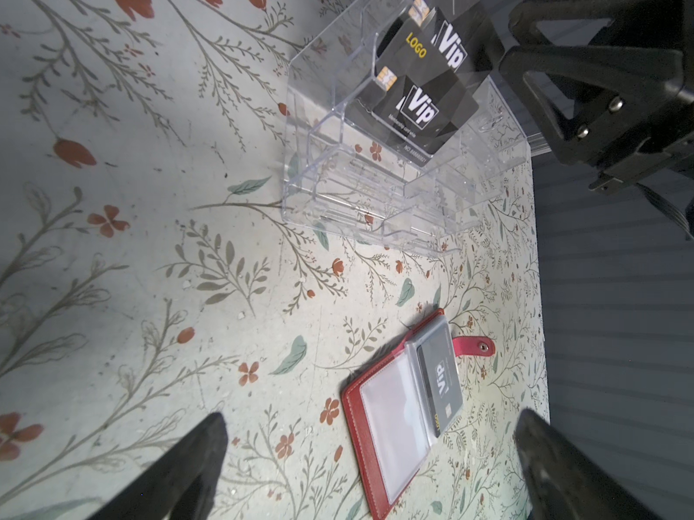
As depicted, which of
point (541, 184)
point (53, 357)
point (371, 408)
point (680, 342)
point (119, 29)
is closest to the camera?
point (53, 357)

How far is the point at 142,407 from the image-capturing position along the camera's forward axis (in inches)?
5.16

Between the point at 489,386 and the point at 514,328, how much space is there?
143 millimetres

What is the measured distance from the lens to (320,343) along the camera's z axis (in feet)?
0.652

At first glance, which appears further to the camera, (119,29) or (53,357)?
(119,29)

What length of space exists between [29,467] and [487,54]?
0.274 m

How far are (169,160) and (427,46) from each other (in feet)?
0.481

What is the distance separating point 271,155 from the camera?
18.3cm

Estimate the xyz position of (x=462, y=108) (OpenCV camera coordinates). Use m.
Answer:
(0.081, -0.099, 0.198)

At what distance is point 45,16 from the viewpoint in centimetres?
12.0

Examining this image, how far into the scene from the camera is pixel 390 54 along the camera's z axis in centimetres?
16.1

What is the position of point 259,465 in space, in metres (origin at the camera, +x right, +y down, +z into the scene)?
(-0.047, 0.105, 0.163)

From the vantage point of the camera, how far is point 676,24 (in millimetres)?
128

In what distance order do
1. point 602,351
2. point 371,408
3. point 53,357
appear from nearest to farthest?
point 53,357 → point 371,408 → point 602,351

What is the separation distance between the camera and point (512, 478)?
17.04 inches

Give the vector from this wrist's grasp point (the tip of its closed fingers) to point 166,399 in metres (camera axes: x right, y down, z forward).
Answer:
(-0.088, 0.008, 0.042)

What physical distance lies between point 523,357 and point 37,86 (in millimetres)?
636

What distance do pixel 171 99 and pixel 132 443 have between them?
145 mm

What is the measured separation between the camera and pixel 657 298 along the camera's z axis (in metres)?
0.549

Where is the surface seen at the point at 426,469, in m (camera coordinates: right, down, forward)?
(0.077, 0.189, 0.275)

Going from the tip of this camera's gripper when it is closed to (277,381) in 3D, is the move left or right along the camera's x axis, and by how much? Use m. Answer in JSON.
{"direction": "left", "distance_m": 0.048}

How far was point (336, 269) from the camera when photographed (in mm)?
214

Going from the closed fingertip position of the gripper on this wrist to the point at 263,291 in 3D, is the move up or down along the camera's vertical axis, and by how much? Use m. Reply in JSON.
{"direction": "up", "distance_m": 0.033}

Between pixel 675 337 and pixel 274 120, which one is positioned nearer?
pixel 274 120

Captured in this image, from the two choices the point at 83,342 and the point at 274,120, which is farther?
the point at 274,120

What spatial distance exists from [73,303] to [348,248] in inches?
5.94

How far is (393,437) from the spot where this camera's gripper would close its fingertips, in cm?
15.7
